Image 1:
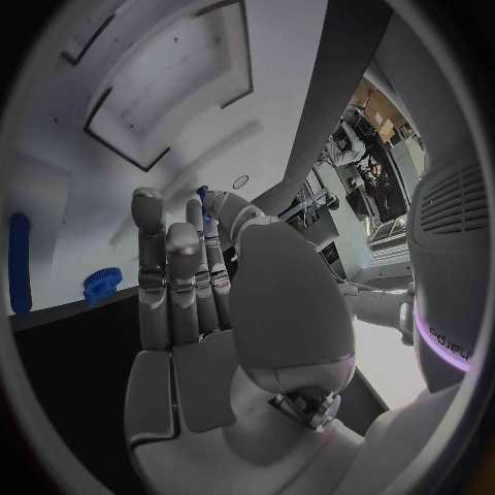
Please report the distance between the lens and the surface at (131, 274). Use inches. 7.9 in.
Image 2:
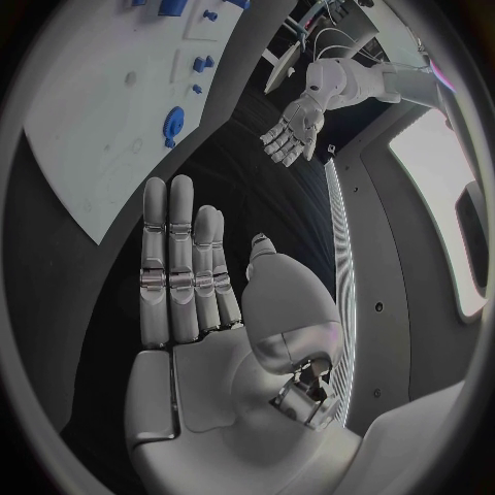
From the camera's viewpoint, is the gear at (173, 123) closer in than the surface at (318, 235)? Yep.
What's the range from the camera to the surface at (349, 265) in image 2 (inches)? 58.6 in.
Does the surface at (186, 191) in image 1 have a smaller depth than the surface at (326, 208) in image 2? Yep.
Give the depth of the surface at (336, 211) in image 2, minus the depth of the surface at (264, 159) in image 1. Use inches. 71.9 in.
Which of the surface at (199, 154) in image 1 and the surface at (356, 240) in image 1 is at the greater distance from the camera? The surface at (356, 240) in image 1.
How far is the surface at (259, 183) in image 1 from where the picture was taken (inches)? 8.1 in.
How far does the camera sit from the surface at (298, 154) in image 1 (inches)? 7.9 in.
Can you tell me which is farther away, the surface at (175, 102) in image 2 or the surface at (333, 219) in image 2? The surface at (333, 219) in image 2.
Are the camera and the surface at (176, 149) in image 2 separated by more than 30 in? Nope.
